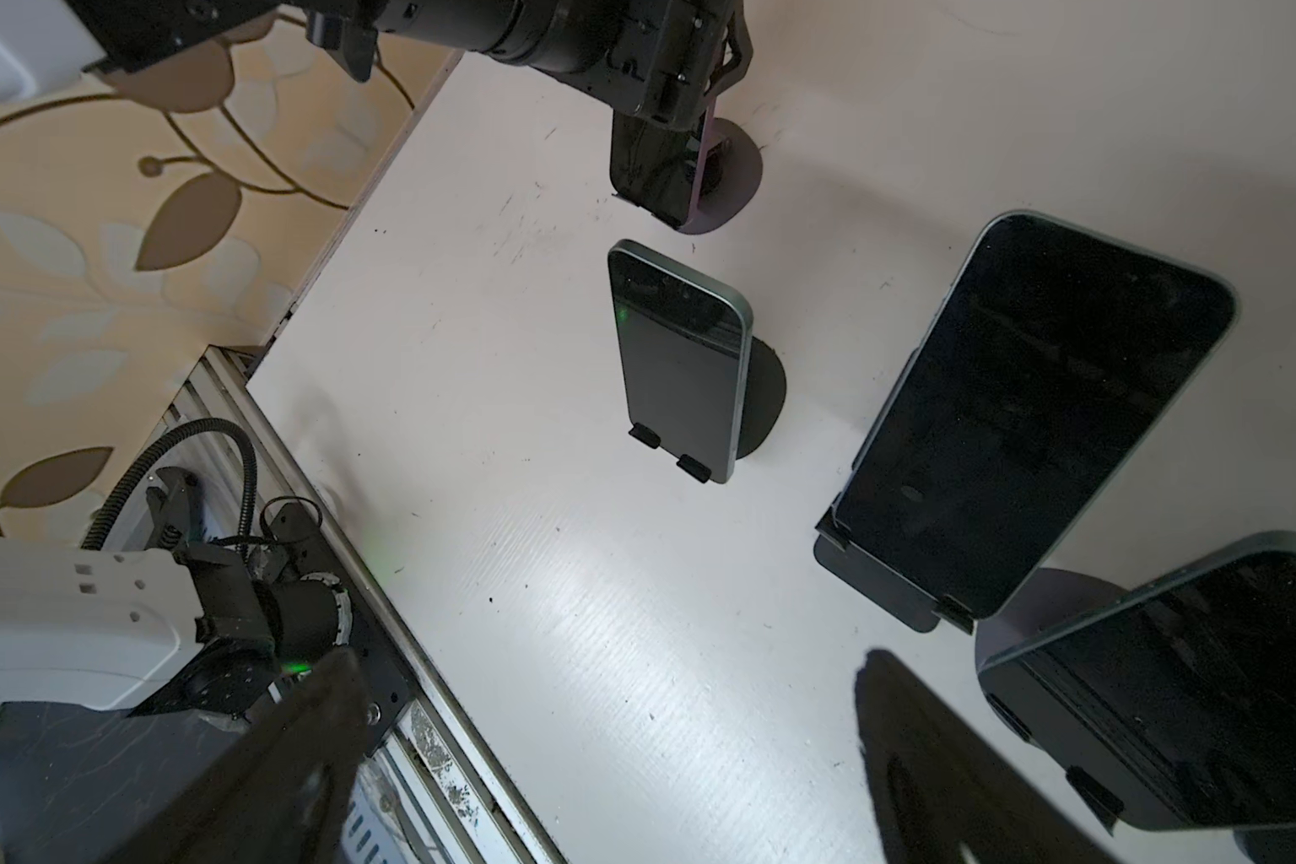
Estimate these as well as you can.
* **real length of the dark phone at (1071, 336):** 14.4 centimeters
